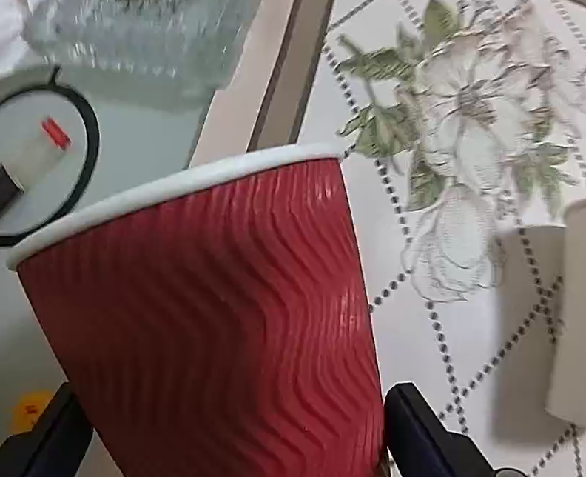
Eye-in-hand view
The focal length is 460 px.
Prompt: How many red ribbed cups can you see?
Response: Just one.

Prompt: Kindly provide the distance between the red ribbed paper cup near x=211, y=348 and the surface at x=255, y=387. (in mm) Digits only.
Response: 11

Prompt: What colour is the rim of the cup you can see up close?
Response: The rim of the cup is white.

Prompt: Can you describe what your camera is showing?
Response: A tilted paper cup with wavy red ribbing is between dark gripper fingers, in front of a white surface with a floral and dotted-line pattern.

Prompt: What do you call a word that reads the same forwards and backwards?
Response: A word that reads the same in both directions is called a palindrome.

